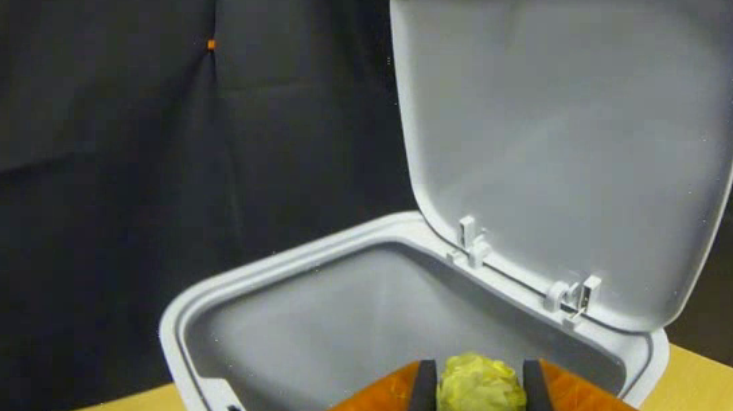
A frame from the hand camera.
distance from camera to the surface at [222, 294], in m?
0.231
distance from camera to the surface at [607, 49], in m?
0.134
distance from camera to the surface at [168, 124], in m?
0.744
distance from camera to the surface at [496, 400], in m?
0.118
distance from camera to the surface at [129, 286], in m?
0.828
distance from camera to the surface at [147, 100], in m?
0.701
